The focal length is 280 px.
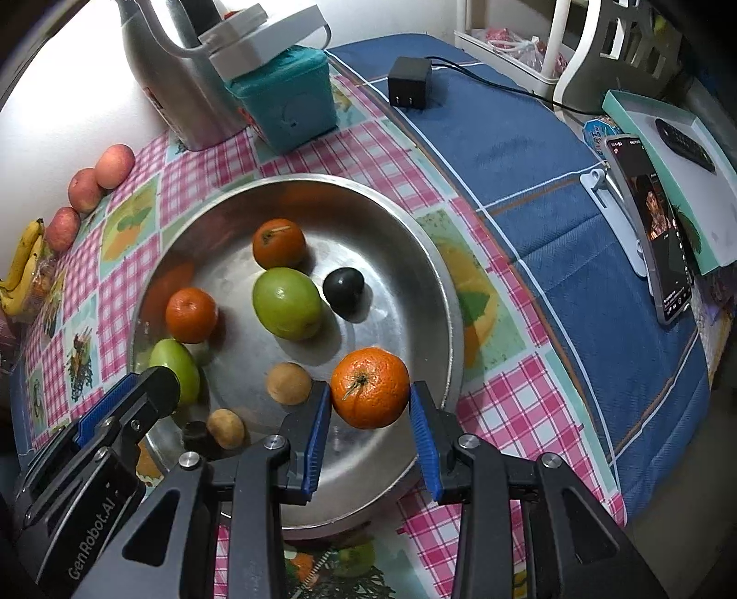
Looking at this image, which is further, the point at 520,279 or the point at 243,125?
the point at 243,125

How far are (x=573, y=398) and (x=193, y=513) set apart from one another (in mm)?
197

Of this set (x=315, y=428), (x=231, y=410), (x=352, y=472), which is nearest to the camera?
(x=315, y=428)

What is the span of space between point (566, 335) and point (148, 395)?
24.2 cm

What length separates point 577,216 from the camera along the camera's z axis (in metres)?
0.179

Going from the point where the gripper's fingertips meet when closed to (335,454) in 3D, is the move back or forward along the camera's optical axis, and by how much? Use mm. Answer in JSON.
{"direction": "forward", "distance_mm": 26}

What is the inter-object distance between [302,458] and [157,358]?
0.472ft

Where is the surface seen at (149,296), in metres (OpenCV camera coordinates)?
(-0.168, -0.016, 0.171)

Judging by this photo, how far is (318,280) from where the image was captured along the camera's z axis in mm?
186

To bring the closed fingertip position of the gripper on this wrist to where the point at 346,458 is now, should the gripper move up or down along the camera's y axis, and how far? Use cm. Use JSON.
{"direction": "down", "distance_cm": 4.7}

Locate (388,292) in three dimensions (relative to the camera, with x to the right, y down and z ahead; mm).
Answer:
(13, -15, 175)

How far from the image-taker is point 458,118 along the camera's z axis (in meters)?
0.217

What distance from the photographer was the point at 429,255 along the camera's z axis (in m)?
0.147

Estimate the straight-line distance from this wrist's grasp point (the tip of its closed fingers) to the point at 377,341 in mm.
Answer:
47

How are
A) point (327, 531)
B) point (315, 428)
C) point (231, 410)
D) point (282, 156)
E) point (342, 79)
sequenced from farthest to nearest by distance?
point (342, 79), point (282, 156), point (231, 410), point (327, 531), point (315, 428)

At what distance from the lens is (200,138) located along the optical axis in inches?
9.29

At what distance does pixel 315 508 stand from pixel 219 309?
15.2 centimetres

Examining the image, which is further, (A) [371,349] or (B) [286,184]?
(B) [286,184]

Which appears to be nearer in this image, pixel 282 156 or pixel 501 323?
pixel 501 323

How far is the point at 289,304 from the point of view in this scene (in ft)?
0.484

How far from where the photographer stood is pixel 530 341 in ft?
0.522

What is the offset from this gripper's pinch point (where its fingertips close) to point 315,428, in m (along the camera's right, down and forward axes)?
(-0.019, 0.001, -0.039)

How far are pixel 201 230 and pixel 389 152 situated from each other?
0.165 meters

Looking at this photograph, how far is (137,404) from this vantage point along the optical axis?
8.6 centimetres

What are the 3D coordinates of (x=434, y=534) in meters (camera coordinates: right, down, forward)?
(0.038, 0.125, 0.124)

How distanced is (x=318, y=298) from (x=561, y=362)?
0.159m

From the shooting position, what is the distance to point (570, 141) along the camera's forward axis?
20.1cm
